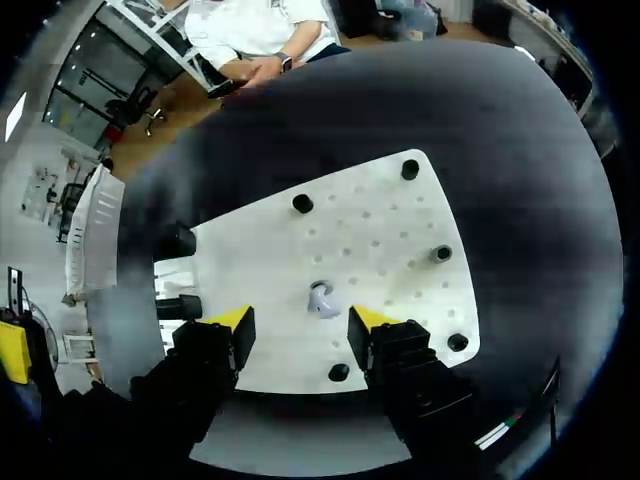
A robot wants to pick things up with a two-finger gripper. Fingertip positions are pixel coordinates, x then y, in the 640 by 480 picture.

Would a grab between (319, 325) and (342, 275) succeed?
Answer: Yes

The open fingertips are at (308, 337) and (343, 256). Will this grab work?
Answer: Yes

